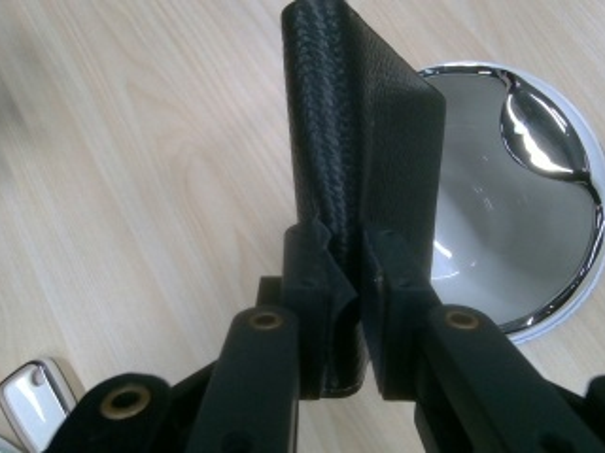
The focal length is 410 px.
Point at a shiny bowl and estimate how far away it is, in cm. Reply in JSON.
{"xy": [513, 218], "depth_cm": 23.5}
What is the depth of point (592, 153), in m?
0.165
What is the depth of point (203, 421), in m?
0.049
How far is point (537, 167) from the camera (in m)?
0.165
